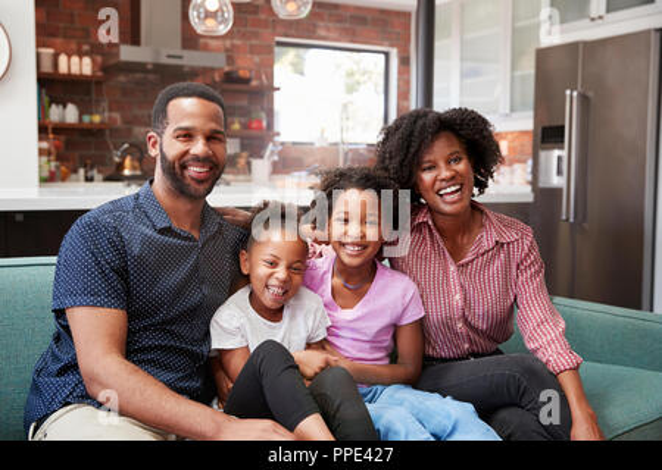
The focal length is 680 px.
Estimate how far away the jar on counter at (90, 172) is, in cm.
550.0
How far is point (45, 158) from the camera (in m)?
4.908
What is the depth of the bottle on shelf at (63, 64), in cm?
538.7
